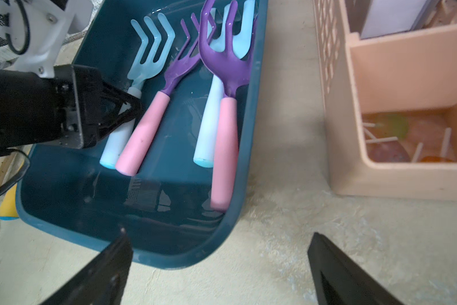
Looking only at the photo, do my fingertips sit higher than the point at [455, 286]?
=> yes
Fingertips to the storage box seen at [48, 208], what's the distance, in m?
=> 0.211
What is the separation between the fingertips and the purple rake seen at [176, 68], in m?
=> 0.239
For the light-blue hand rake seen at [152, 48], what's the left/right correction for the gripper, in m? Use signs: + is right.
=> -0.114
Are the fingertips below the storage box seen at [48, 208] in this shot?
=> yes
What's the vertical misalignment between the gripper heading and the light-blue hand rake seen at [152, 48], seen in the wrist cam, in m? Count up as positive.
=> 0.074
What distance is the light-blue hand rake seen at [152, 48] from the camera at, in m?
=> 0.310
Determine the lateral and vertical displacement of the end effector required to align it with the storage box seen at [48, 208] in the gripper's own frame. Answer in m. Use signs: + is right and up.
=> -0.183, -0.060
